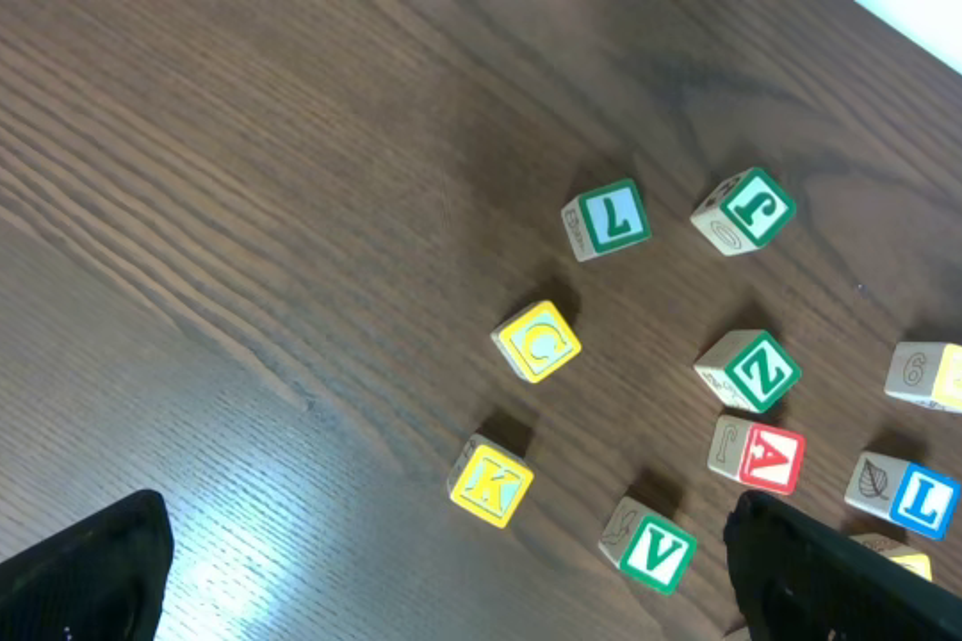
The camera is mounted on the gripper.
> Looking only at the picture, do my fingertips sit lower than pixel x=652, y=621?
No.
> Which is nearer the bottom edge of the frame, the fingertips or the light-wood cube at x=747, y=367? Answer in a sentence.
The fingertips are nearer the bottom of the frame than the light-wood cube at x=747, y=367.
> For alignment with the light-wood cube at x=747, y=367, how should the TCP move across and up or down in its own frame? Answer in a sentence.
The sideways and vertical offset from the gripper's axis to the light-wood cube at x=747, y=367 is 0.148 m right and 0.072 m down.
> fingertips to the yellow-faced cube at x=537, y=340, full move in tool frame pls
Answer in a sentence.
It's 0.044 m right, 0.057 m down and 0.172 m forward in the gripper's frame.
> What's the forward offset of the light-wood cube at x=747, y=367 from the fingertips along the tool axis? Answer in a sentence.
The light-wood cube at x=747, y=367 is 0.172 m ahead.
